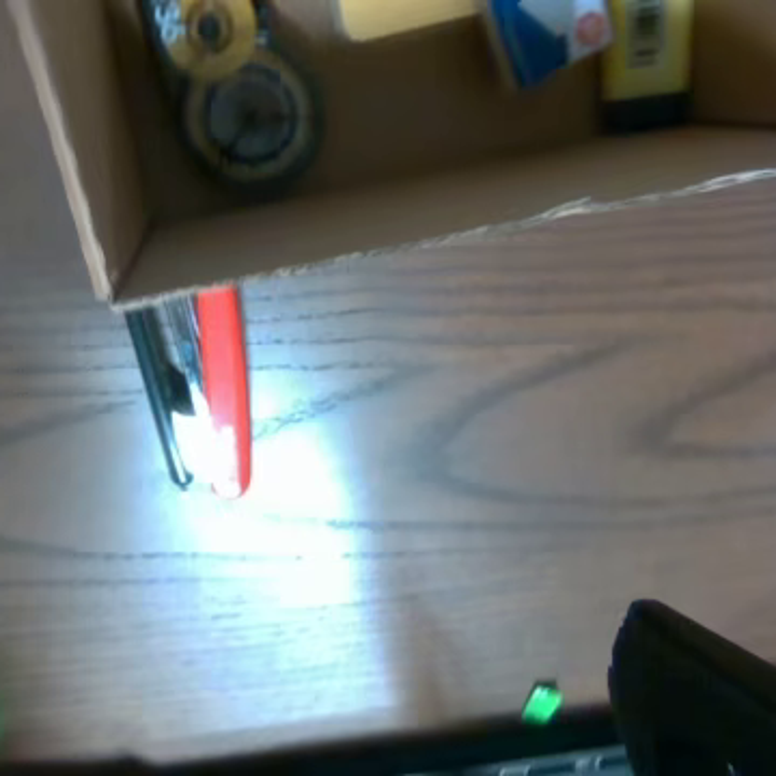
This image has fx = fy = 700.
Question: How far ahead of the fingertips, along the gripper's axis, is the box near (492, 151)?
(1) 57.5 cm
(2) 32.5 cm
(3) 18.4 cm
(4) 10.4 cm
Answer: (3) 18.4 cm

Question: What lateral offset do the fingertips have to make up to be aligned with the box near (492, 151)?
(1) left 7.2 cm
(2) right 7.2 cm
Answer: (2) right 7.2 cm

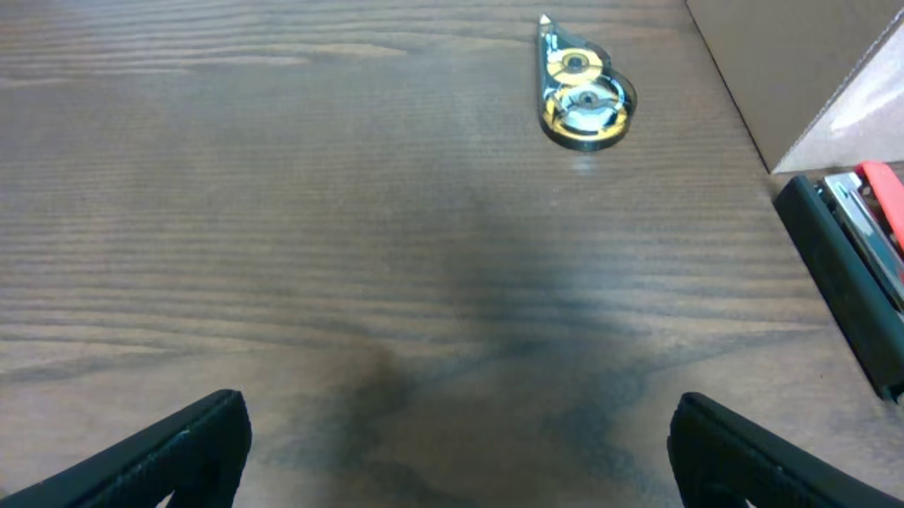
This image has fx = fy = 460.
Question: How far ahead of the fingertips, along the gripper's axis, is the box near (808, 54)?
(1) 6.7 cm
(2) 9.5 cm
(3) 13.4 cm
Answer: (3) 13.4 cm

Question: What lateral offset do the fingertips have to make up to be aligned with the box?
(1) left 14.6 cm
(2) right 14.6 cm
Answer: (2) right 14.6 cm

